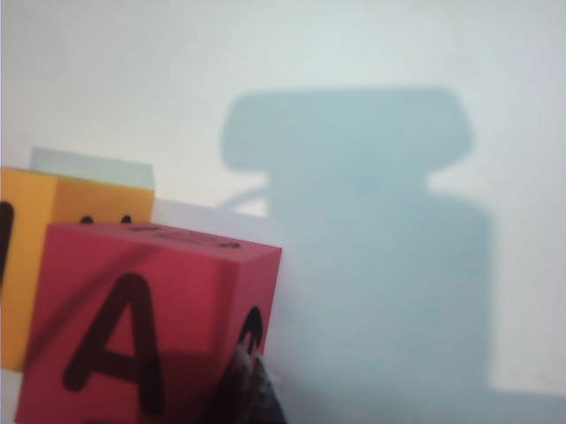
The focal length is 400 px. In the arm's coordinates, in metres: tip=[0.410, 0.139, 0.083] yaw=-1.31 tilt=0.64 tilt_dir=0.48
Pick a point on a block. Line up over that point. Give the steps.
Block: pixel (146, 308)
Going straight down, the gripper lands at: (285, 327)
Offset right in the image ≈ -0.022 m
Offset up in the image ≈ 0.013 m
Image right, in the arm's axes = (cos(yaw), sin(yaw)) = (cos(-1.31), sin(-1.31)) = (0.258, -0.966)
Image up, in the arm's axes = (-sin(yaw), cos(yaw)) = (0.966, 0.258)
Move = offset right · image right + offset up · image up = -0.022 · (0.258, -0.966) + 0.013 · (0.966, 0.258) = (0.007, 0.025) m
Goal = tip + move = (0.410, 0.139) + (0.007, 0.025) = (0.417, 0.164) m
Length of the move = √(0.007² + 0.025²) = 0.026 m
Lined up to begin with (within 0.02 m)? 0.026 ≥ 0.02, so no
